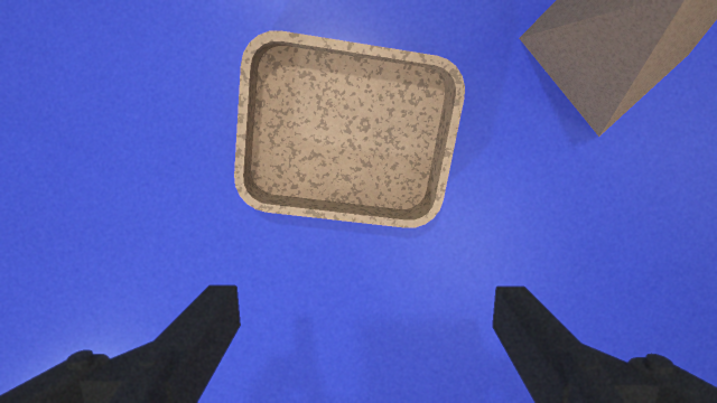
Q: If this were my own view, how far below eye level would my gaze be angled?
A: 74 degrees
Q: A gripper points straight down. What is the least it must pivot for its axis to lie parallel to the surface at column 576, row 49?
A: 0 degrees
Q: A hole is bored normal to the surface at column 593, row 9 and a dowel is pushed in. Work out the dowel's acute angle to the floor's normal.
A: 90 degrees
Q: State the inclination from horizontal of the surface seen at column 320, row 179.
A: 0 degrees
